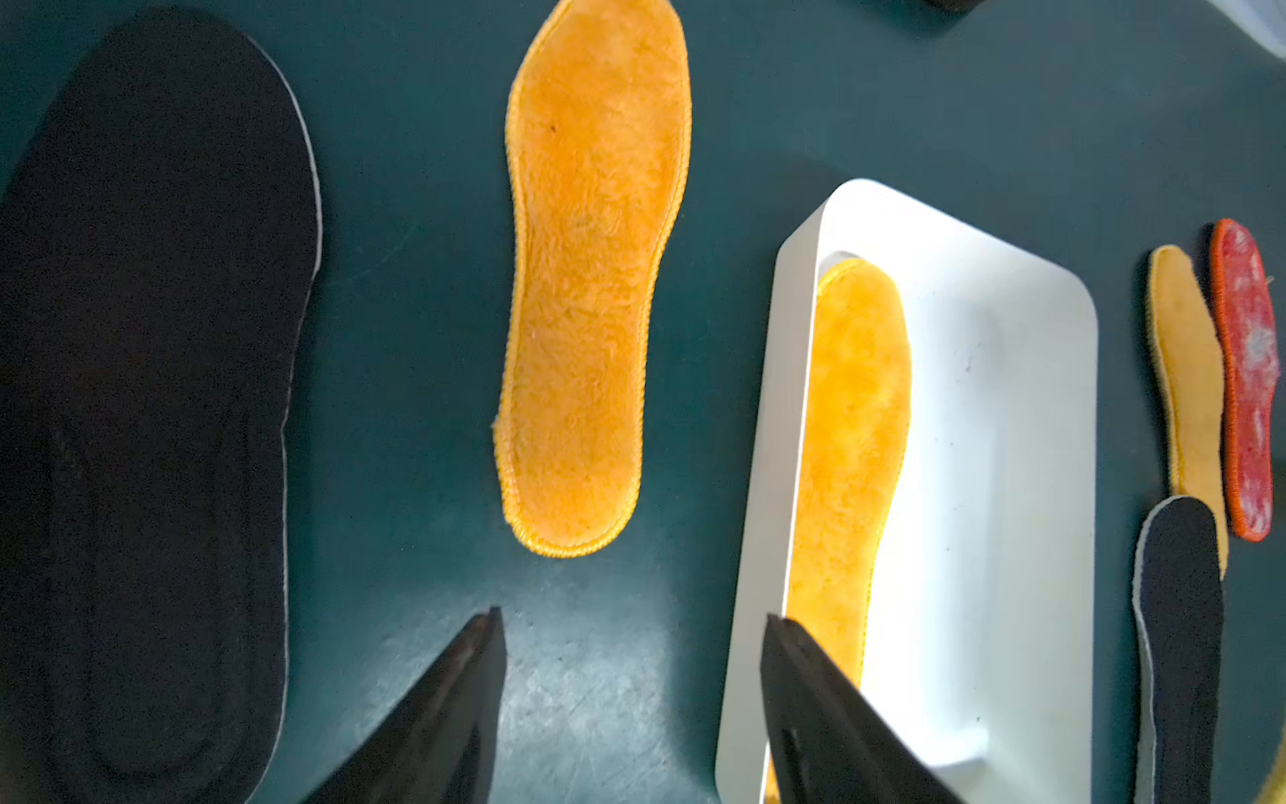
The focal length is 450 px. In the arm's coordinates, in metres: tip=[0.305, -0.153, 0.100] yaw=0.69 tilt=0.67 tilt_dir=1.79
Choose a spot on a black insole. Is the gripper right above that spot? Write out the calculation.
Black insole: at (153, 418)
Going straight down, the gripper lands at: (564, 556)
Offset right in the image ≈ -0.126 m
Offset up in the image ≈ 0.047 m
Image right, in the arm's axes = (cos(yaw), sin(yaw)) = (cos(0.69), sin(0.69)) = (0.771, 0.637)
Image up, in the arm's axes = (-sin(yaw), cos(yaw)) = (-0.637, 0.771)
Move = offset right · image right + offset up · image up = -0.126 · (0.771, 0.637) + 0.047 · (-0.637, 0.771) = (-0.127, -0.044) m
Goal = tip + move = (0.305, -0.153) + (-0.127, -0.044) = (0.178, -0.197) m
Distance to move = √((-0.127)² + (-0.044)²) = 0.134 m
Lined up (within 0.02 m)? 0.134 ≥ 0.02, so no
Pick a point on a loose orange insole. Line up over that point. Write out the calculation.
Loose orange insole: at (591, 279)
Going straight down, the gripper lands at: (564, 556)
Offset right in the image ≈ 0.008 m
Offset up in the image ≈ 0.102 m
Image right, in the arm's axes = (cos(yaw), sin(yaw)) = (cos(0.69), sin(0.69)) = (0.771, 0.637)
Image up, in the arm's axes = (-sin(yaw), cos(yaw)) = (-0.637, 0.771)
Move = offset right · image right + offset up · image up = 0.008 · (0.771, 0.637) + 0.102 · (-0.637, 0.771) = (-0.059, 0.084) m
Goal = tip + move = (0.305, -0.153) + (-0.059, 0.084) = (0.246, -0.069) m
Distance to move = √((-0.059)² + 0.084²) = 0.103 m
Lined up to begin with (within 0.02 m)? 0.103 ≥ 0.02, so no
